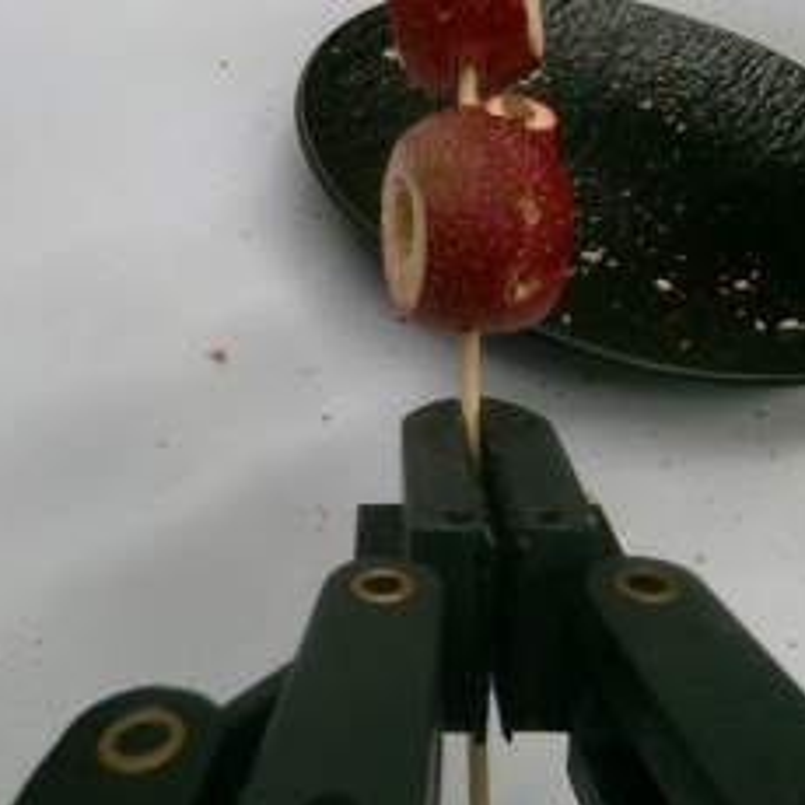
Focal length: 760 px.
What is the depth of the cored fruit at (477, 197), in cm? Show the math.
Real size ≈ 2.4 cm
Edge pixels: (477, 110), (477, 330)
Size in pixels = 330 - 110 = 220 px
Distance = focal length · real size / size in pixels = 760 · 2.4 / 220 = 8.3 cm
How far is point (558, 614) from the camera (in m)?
0.076
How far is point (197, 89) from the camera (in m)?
0.265
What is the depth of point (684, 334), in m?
0.192
